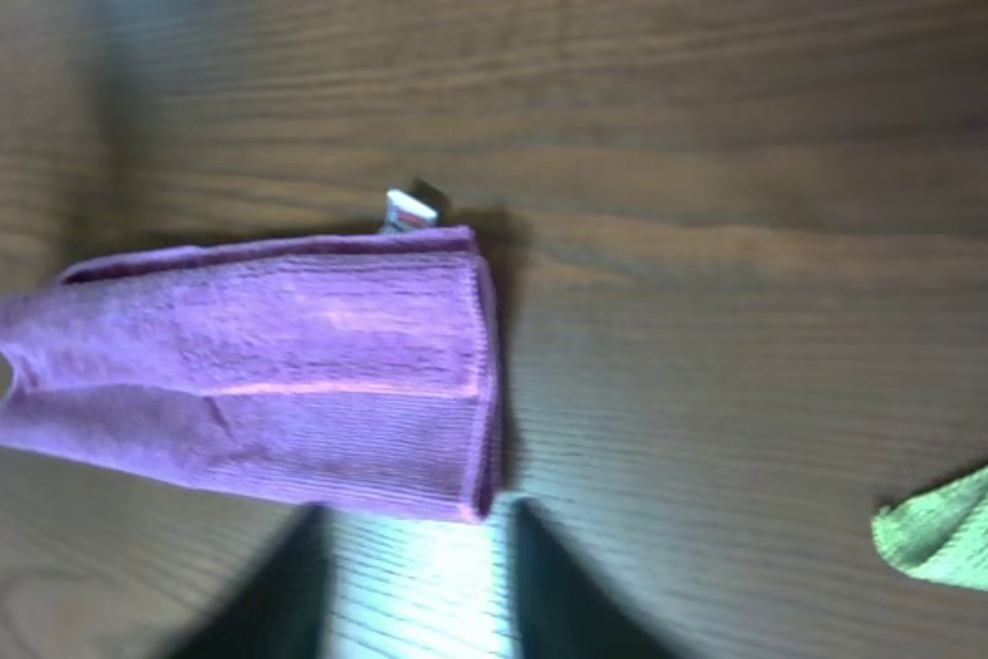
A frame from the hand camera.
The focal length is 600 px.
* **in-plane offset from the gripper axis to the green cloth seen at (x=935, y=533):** right by 6.0 inches, down by 2.2 inches
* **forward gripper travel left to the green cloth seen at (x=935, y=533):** 2.4 inches
